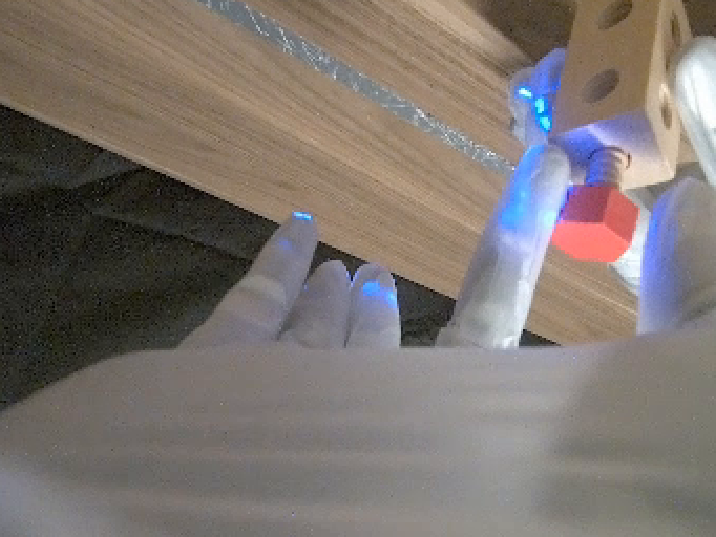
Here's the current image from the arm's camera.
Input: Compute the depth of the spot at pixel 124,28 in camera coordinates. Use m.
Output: About 0.356 m
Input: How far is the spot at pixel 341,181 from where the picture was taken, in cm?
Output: About 45.7 cm
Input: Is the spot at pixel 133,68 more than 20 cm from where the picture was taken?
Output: Yes
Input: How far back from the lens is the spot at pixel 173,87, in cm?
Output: About 39.8 cm
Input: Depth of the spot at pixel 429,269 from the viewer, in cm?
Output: About 58.2 cm
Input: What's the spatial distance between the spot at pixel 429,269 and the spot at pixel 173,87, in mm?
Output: About 326 mm
